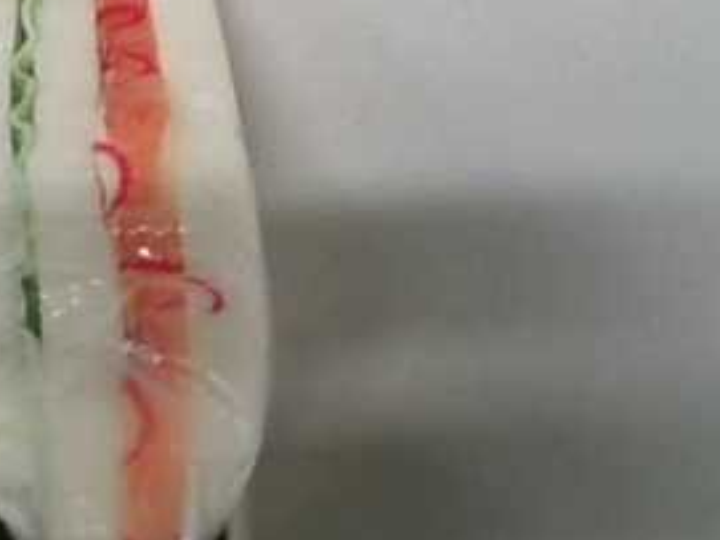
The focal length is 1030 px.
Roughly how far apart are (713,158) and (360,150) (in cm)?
7.5

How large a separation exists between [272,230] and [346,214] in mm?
16

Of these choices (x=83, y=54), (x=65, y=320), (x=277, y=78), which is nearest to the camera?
(x=65, y=320)

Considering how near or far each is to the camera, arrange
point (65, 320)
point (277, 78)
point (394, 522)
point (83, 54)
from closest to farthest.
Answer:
point (65, 320) < point (83, 54) < point (277, 78) < point (394, 522)

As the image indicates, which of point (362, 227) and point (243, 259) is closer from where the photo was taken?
point (243, 259)

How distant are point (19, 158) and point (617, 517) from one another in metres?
0.16

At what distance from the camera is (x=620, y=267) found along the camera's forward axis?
23.5cm

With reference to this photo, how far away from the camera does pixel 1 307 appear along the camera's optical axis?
0.14 metres

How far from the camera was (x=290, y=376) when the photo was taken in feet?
0.74

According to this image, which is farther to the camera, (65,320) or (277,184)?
(277,184)

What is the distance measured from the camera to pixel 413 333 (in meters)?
0.23

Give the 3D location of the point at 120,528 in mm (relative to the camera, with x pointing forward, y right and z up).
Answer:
(134, -32, -34)

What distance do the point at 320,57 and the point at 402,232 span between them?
0.04m

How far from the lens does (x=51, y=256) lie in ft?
0.47

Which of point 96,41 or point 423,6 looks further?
point 423,6

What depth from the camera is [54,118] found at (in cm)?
15.6

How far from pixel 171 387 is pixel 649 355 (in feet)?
0.44

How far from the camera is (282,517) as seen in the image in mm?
235

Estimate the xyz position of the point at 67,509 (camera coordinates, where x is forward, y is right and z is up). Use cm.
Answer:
(13.4, -3.9, -3.2)

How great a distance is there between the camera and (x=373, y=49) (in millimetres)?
213

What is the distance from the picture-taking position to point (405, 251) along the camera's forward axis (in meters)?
0.23

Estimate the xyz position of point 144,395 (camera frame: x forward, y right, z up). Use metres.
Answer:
(0.139, -0.030, -0.017)

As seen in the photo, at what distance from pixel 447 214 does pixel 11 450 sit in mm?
116
